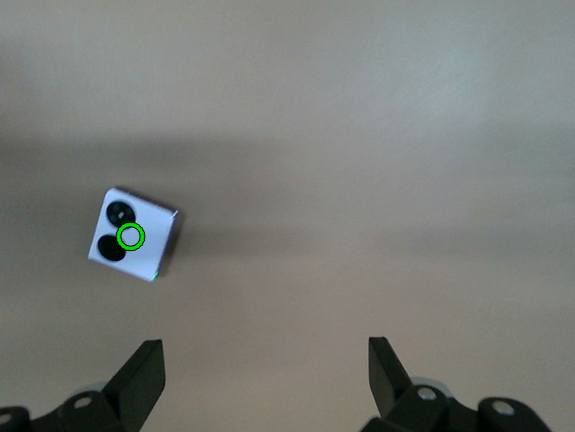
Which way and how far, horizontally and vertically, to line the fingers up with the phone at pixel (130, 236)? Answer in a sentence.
6.0 inches to the left and 0.7 inches up should do it.
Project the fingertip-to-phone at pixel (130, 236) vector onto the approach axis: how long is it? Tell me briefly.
That'd be 8.0 inches.
